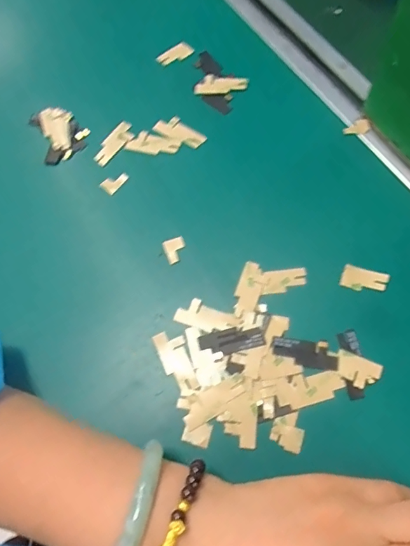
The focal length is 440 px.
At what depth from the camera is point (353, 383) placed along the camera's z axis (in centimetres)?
25.9

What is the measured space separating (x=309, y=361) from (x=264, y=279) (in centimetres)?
6.0

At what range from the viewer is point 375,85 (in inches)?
11.91

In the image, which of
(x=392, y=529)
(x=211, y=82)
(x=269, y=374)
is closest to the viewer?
(x=392, y=529)

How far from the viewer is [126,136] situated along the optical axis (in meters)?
0.343

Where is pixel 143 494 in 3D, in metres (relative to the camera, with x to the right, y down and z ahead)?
(-0.027, 0.097, 0.192)

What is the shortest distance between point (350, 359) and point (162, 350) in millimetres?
115

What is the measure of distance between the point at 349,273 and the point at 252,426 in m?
0.115

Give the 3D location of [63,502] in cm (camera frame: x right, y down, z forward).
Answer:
(-6.4, 10.3, 19.9)

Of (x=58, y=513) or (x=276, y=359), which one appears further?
(x=276, y=359)

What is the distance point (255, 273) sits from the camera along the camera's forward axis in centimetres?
29.1

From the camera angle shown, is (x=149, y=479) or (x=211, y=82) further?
(x=211, y=82)

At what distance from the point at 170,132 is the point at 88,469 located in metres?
0.242

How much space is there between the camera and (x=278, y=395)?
260 millimetres

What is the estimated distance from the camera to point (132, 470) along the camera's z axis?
20.4 centimetres

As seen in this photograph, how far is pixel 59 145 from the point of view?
1.107 feet

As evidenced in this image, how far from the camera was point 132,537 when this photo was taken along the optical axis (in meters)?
0.187

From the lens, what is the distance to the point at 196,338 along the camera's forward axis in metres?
0.277

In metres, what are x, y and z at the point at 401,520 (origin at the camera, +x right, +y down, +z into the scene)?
(0.086, 0.109, 0.193)

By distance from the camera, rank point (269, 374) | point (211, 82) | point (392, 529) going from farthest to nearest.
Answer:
point (211, 82)
point (269, 374)
point (392, 529)

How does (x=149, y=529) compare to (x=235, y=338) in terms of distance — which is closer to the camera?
(x=149, y=529)

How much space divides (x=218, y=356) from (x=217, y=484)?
7.7 cm
